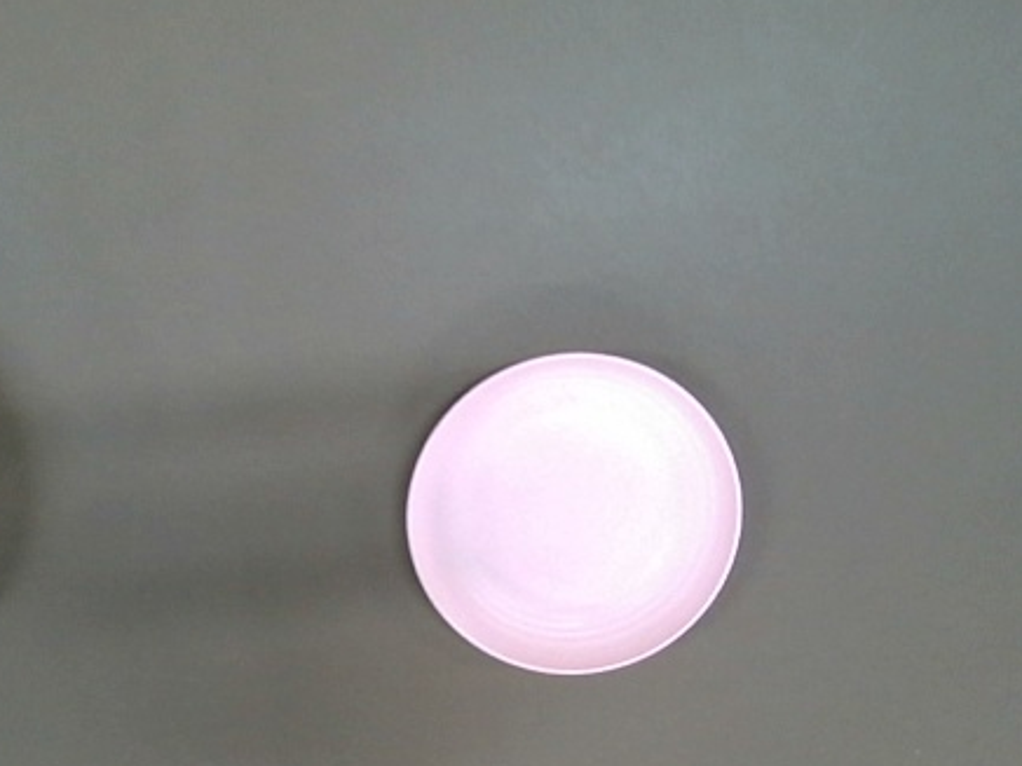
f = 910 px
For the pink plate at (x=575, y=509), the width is 8 inches.
